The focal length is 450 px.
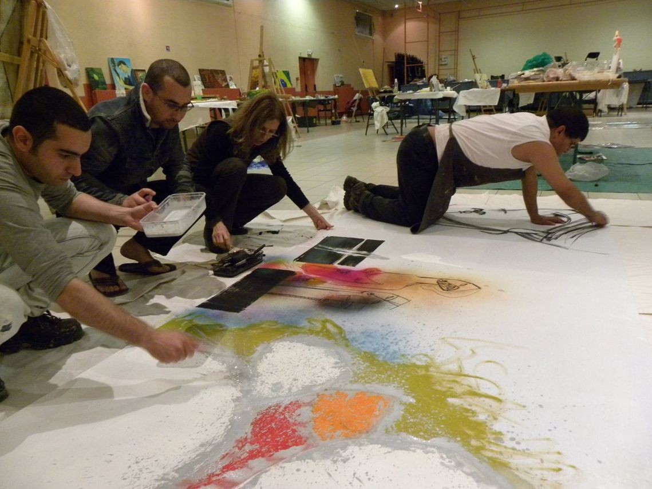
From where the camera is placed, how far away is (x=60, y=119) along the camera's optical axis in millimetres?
1086

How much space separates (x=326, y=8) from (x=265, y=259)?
11.8 m

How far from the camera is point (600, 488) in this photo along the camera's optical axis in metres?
0.85

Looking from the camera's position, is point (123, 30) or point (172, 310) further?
point (123, 30)

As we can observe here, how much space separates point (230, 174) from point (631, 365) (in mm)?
1709

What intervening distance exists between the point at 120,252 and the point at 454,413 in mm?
1713

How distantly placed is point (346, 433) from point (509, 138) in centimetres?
161

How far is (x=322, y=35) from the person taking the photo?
12.1 meters

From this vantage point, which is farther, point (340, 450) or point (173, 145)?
point (173, 145)

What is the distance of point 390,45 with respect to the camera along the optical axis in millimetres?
15383

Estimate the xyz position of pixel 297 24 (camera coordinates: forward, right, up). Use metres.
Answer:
(11.08, -0.68, 5.36)

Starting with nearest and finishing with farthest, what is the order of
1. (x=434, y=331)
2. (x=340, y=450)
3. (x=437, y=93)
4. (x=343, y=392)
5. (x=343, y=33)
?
(x=340, y=450), (x=343, y=392), (x=434, y=331), (x=437, y=93), (x=343, y=33)

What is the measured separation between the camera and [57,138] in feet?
3.62

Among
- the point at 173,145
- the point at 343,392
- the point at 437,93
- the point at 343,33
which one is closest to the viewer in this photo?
the point at 343,392

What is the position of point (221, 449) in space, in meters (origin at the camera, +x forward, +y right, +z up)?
(1.01, -0.23, -0.46)

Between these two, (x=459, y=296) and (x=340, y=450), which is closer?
(x=340, y=450)

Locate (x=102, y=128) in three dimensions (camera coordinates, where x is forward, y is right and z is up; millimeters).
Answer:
(1765, -870, 451)

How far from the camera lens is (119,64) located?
670 centimetres

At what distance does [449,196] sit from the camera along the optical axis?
237cm

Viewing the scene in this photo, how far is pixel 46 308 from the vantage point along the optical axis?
1.39 m

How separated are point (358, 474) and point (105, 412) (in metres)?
0.67

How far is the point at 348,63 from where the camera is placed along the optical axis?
13.6 m

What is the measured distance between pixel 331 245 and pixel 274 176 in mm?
500
